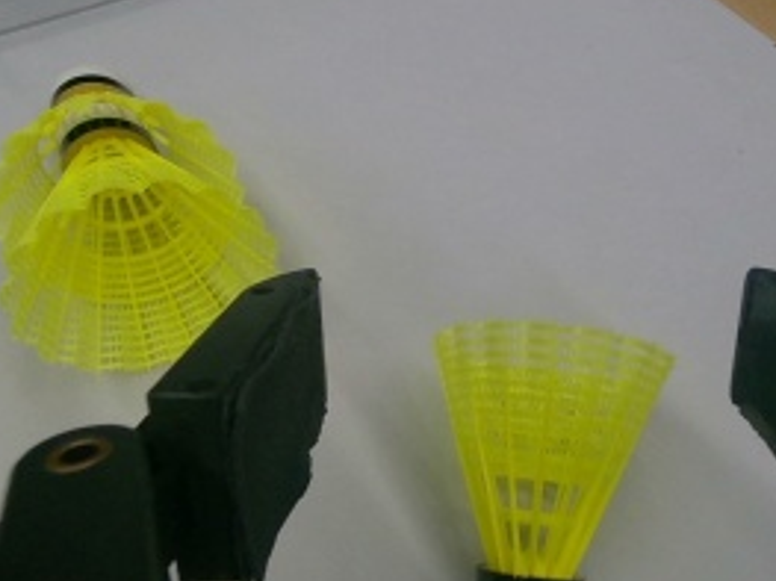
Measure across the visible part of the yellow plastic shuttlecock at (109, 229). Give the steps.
True size: about 6.9 cm
Edges: (13, 313), (215, 137)
Size in pixels = sqrt((215 - 13)^2 + (313 - 137)^2) = 268 px
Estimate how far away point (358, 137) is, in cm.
24.5
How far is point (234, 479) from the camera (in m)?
0.065
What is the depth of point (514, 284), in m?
0.220
